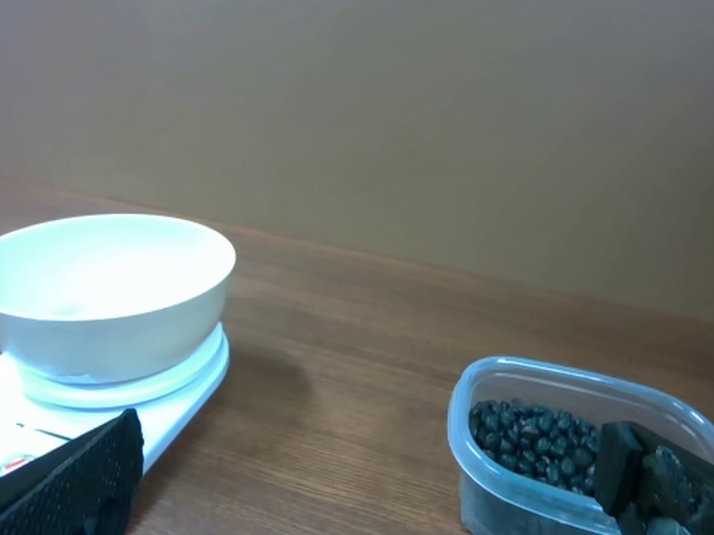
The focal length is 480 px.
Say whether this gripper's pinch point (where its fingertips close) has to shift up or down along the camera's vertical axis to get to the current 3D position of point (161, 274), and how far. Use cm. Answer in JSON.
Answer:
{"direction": "up", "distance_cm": 2.9}

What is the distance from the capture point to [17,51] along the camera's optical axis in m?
0.681

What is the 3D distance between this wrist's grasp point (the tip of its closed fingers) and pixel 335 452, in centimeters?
26.0

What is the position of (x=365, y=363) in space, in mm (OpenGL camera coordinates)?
(8, -85, -431)

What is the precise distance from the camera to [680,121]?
1.622ft

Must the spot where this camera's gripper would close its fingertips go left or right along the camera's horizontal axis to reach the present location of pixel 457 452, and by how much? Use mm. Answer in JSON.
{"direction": "right", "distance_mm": 51}

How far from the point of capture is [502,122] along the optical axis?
54.5 cm

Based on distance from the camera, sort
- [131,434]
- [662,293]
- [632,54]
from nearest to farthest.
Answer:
[131,434]
[632,54]
[662,293]

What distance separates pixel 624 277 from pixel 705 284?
3.58 inches

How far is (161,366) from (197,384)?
0.133 ft

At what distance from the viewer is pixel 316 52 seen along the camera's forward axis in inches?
22.54

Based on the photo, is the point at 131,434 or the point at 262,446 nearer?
the point at 131,434

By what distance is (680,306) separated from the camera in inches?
22.42

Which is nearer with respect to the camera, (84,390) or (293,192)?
(84,390)

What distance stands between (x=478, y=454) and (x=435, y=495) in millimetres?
84

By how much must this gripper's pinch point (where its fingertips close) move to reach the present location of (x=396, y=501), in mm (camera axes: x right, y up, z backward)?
(22, -115, -211)

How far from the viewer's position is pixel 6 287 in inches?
13.46

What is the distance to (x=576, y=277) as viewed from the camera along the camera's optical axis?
23.30 inches

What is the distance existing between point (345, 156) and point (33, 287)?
370 millimetres

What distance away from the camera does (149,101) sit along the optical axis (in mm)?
656

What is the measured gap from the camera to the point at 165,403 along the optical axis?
12.92 inches

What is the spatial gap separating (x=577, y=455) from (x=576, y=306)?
32.3 centimetres

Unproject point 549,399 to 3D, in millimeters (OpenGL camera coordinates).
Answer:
(132, -90, -324)

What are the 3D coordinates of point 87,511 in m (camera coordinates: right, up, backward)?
(-0.044, -0.040, -0.080)

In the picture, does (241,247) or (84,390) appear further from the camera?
(241,247)

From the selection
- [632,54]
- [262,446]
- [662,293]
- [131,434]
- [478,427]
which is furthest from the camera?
[662,293]

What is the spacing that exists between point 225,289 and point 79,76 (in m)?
0.519
